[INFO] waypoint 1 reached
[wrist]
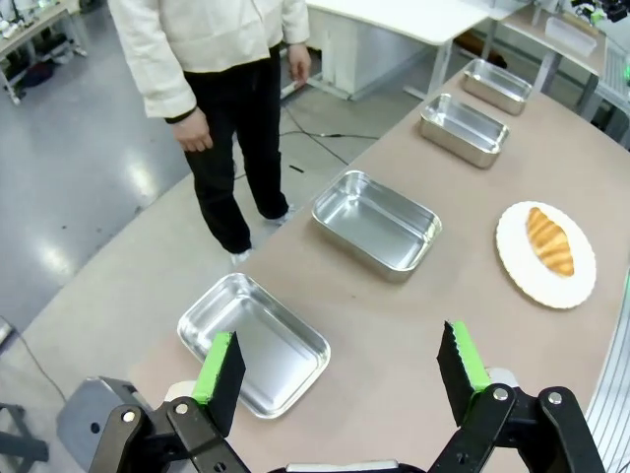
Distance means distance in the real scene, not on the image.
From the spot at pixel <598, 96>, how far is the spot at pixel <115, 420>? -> Roughly 6.2 feet
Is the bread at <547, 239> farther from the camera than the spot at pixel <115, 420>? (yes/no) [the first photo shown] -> Yes
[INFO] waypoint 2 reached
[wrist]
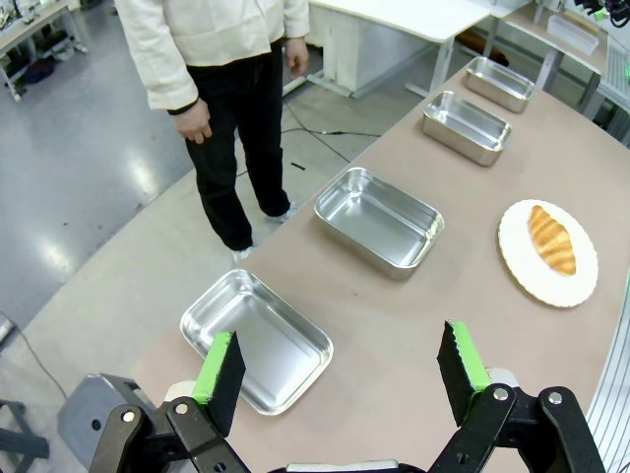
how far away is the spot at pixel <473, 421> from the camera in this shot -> Roughly 0.3 feet
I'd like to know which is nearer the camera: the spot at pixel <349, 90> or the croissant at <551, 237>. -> The croissant at <551, 237>
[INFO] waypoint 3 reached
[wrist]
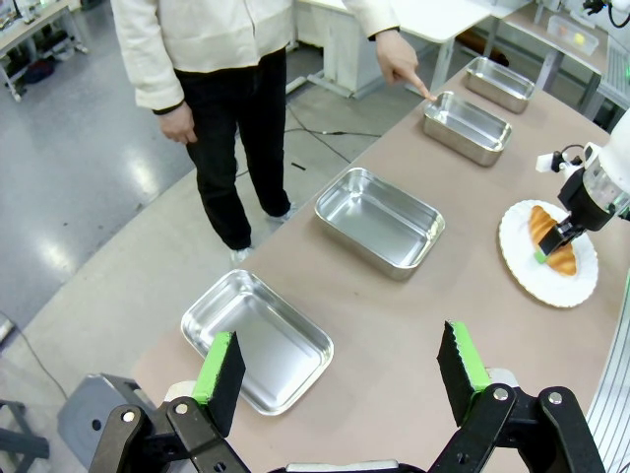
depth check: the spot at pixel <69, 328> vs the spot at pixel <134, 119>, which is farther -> The spot at pixel <134, 119>
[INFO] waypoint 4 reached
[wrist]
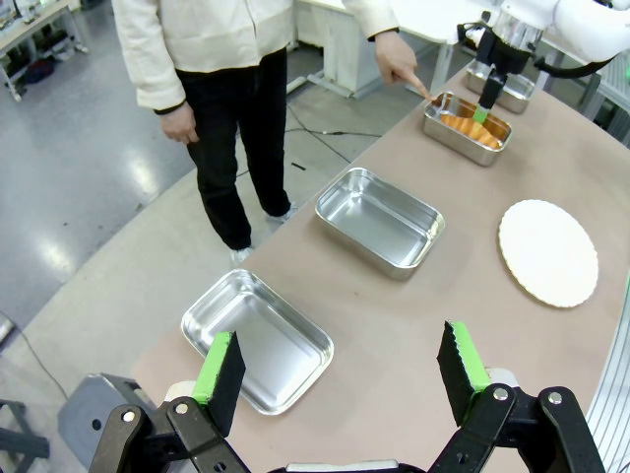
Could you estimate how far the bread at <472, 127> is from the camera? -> Roughly 2.2 feet
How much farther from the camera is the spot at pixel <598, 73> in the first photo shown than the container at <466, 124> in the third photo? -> 0.9 feet
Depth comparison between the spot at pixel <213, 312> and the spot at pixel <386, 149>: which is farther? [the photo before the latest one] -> The spot at pixel <386, 149>
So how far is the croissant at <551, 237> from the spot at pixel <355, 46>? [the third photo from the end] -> Roughly 5.8 feet
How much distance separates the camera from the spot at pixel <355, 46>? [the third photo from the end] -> Roughly 6.2 feet
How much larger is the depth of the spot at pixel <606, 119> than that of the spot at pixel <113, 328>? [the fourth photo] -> Roughly 1.3 feet
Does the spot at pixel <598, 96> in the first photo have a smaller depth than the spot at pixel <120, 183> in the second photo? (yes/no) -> Yes
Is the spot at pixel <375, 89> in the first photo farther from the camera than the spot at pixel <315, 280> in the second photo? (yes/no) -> Yes
